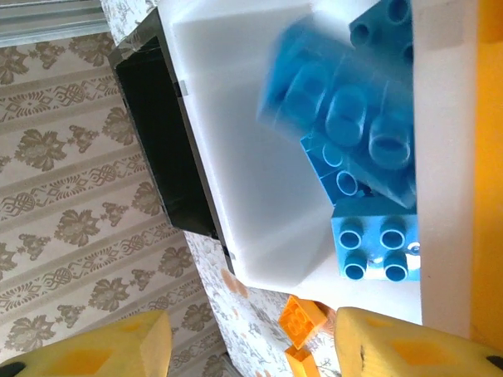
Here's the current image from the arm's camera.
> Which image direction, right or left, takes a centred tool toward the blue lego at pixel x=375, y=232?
Right.
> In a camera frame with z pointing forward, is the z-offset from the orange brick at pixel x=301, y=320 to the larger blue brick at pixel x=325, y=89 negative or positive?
Negative.
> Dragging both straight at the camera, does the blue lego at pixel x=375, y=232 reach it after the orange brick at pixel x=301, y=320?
No.
